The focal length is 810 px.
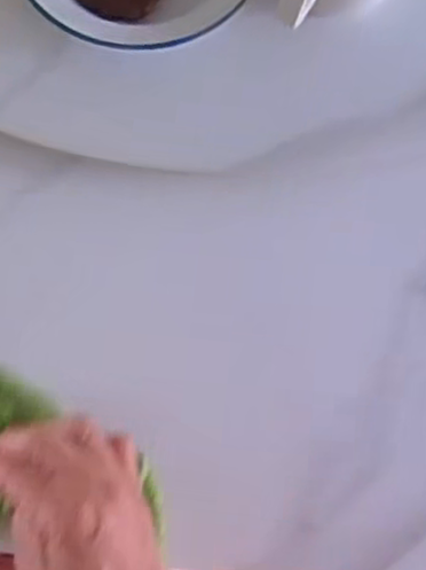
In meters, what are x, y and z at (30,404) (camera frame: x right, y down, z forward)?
(-0.107, 0.070, 0.465)

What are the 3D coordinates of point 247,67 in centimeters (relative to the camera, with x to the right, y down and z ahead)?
(2.0, -13.1, 49.1)

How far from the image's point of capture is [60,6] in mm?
484

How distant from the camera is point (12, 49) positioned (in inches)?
19.16

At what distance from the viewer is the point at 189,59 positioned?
0.490m

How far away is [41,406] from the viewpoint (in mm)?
466

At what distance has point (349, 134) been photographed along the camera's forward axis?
0.495 metres

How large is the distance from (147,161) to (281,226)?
0.308 ft

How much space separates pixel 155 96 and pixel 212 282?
0.393ft

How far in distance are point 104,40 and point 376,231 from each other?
0.201 m

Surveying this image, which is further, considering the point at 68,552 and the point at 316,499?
the point at 316,499

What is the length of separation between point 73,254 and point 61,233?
0.015m

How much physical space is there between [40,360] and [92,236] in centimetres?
8.3

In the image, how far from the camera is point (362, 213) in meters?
0.501

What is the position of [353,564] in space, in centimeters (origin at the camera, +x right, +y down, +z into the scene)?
(8.0, 16.0, 47.1)

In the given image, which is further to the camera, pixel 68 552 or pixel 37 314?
pixel 37 314

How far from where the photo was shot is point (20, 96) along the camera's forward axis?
0.493 m

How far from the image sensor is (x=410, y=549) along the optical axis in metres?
0.480

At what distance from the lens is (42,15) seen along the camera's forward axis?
0.481 m

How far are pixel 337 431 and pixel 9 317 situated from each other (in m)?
0.209
